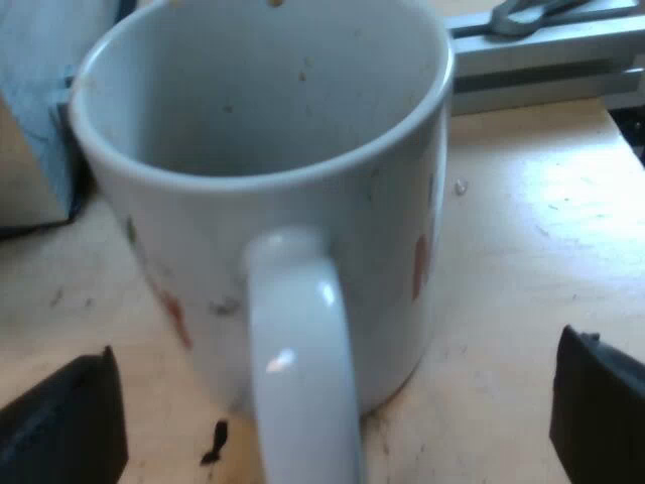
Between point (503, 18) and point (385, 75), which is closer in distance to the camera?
point (385, 75)

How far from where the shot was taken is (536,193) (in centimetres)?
23.8

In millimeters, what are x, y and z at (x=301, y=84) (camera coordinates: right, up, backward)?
(-8, 48, -176)

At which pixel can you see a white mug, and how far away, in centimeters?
[272,212], 11.2 centimeters

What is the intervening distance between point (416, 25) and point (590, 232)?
115 millimetres

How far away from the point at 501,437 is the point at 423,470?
2.5 cm

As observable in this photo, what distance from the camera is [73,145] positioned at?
0.245m

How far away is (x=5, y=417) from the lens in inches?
3.14

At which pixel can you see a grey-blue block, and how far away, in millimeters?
(40, 91), 221 millimeters

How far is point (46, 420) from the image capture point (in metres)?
0.081

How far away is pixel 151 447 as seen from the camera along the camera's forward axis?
18.4cm

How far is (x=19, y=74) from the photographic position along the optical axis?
0.206 meters

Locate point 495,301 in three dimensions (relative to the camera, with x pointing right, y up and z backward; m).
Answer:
(0.055, -0.017, -0.208)

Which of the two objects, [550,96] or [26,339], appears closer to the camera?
[26,339]

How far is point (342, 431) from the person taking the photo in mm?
93

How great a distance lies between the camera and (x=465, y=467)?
173mm

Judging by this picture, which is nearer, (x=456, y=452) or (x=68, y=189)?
(x=456, y=452)

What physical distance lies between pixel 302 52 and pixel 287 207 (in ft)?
0.243

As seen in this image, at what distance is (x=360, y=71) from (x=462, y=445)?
0.109m
